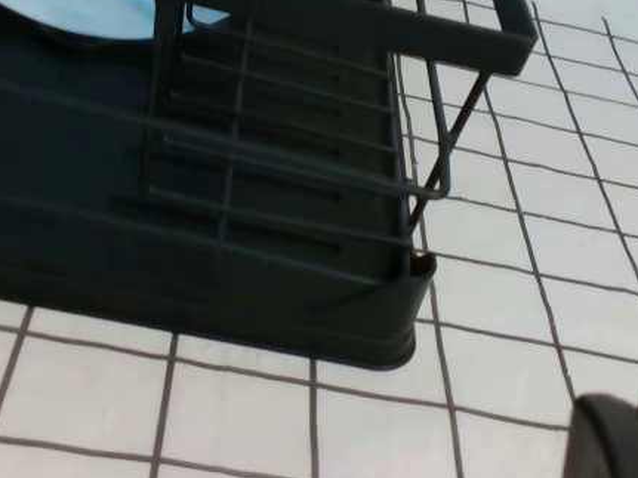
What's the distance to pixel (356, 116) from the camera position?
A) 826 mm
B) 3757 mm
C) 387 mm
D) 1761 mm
C

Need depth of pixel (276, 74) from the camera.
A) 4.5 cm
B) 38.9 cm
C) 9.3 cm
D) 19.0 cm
B

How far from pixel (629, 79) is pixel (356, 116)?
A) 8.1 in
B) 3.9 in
A

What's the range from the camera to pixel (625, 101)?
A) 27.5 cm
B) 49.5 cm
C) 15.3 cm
B

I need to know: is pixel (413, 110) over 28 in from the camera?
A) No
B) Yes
A

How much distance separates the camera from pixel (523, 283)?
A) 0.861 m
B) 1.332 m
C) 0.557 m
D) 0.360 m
D

